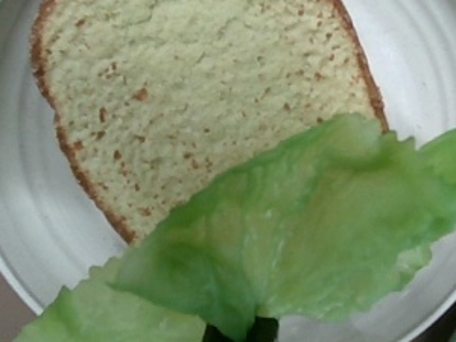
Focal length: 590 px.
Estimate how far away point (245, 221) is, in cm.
14.4
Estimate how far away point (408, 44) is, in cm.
20.8
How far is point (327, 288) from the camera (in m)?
0.143
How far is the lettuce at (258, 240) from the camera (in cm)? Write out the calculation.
Real size ~ 3.9 cm
Opposite edges: (224, 174), (295, 313)
Size in the image = sqrt((295 - 224)**2 + (313 - 174)**2) = 156 px
Distance from the camera = focal length * real size / size in the image = 590 * 3.9 / 156 = 14.8 cm
